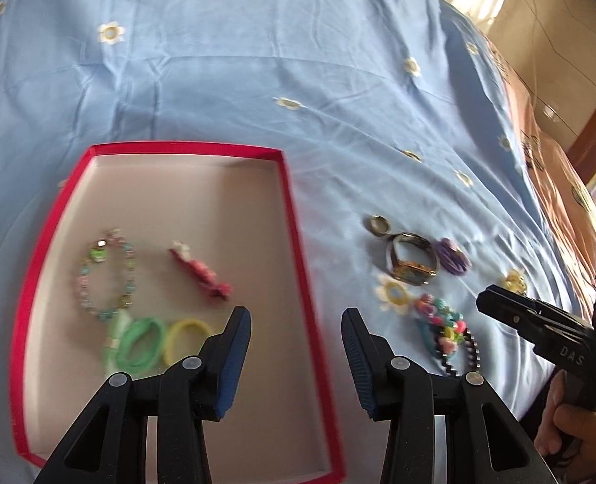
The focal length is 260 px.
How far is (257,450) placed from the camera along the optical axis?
122 millimetres

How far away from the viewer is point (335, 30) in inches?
14.81

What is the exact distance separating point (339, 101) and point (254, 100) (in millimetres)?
149

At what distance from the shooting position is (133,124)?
262 millimetres

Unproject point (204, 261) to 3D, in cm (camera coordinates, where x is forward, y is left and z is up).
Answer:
(19.0, 7.2, -1.5)

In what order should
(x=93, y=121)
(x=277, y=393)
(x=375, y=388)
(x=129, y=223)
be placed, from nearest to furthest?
(x=375, y=388)
(x=277, y=393)
(x=129, y=223)
(x=93, y=121)

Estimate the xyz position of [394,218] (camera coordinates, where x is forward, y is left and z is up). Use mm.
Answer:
(275, -108, 27)

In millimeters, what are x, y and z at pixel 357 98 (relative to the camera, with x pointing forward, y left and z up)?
(414, -108, 264)

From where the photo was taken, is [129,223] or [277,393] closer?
[277,393]

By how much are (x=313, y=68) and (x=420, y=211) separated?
1.028ft

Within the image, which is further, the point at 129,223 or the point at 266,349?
the point at 129,223

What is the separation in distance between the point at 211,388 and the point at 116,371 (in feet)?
0.32

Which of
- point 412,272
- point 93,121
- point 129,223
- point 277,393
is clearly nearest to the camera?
point 277,393

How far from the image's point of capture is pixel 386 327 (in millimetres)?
193

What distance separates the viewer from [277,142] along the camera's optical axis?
281mm

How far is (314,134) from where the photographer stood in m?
0.32

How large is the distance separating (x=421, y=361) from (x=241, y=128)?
1.006 ft

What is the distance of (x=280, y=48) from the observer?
1.190 feet

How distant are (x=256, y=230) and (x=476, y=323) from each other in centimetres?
24.0

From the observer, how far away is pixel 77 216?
0.17m

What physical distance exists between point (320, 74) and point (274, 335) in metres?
0.43

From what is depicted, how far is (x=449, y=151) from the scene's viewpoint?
1.520 ft

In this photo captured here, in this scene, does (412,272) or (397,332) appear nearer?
(397,332)
